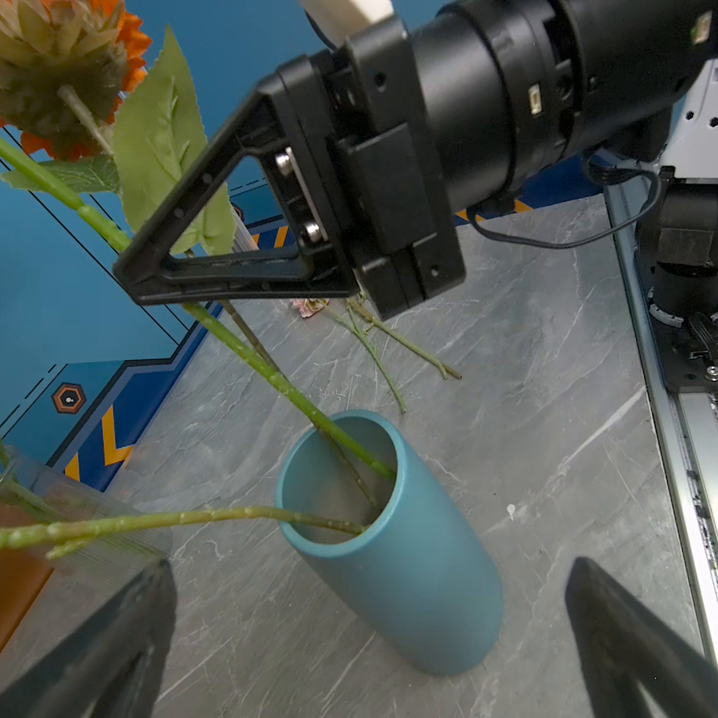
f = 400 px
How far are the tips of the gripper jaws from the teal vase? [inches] 4.1 inches.
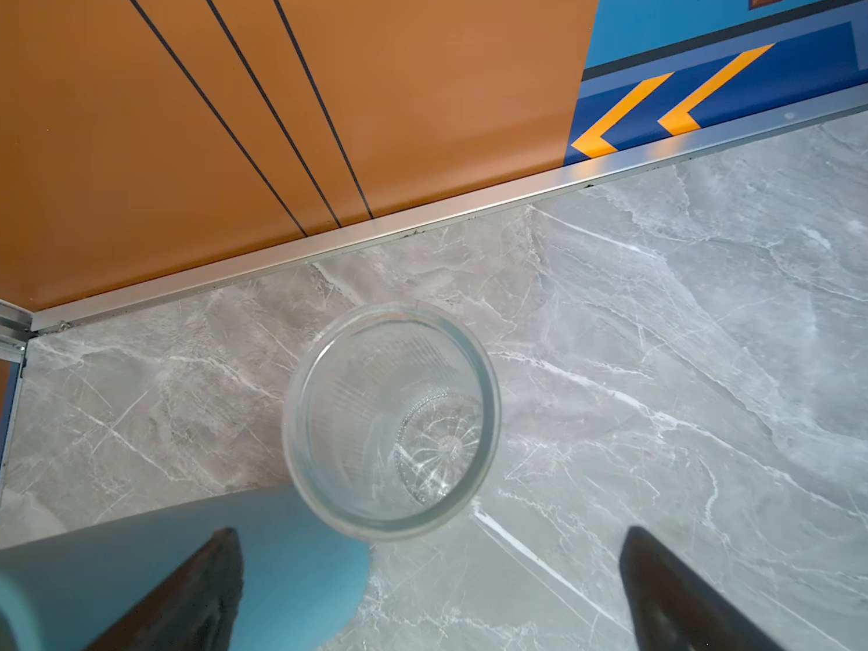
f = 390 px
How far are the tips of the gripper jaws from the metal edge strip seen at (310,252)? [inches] 13.5 inches.
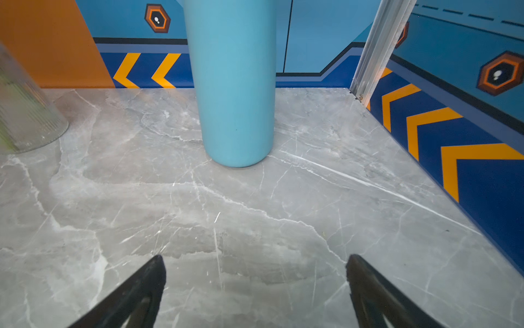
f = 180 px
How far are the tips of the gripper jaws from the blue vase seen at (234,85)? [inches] 5.7 inches.
